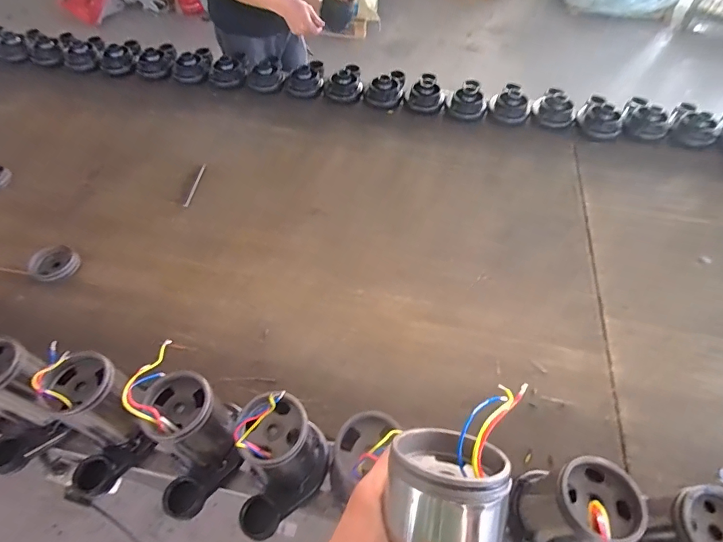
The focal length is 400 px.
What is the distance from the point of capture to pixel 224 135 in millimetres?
1142

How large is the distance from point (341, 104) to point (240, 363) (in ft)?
2.881

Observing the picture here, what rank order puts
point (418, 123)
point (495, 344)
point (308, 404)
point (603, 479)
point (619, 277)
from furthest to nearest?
point (418, 123) → point (619, 277) → point (495, 344) → point (308, 404) → point (603, 479)

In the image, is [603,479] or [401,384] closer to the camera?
[603,479]

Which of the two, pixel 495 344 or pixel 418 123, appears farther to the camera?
pixel 418 123

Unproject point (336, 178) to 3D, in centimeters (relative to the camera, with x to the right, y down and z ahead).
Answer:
(-6.9, -25.2, 108.6)

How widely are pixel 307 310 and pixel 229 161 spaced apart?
52.9cm

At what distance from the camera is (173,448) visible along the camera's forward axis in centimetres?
62.0

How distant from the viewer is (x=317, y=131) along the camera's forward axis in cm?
119.0

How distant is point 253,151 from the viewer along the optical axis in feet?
3.676

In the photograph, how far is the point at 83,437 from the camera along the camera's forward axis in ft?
2.224

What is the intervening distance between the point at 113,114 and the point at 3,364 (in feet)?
3.032

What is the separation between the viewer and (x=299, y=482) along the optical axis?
1.966ft

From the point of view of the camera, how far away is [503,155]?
1125 mm

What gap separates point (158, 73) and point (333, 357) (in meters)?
1.181

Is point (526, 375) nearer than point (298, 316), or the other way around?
point (526, 375)

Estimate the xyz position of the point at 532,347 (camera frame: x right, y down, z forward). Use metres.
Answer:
(0.327, 0.147, 0.766)

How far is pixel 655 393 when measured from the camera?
0.733 m

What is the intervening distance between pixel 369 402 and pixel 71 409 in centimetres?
44.5

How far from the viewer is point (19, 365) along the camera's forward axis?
1.838ft

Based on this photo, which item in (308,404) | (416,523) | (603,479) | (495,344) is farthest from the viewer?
(495,344)

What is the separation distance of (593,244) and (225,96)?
44.53 inches

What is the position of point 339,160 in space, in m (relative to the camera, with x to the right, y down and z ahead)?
(-0.062, -0.311, 1.127)
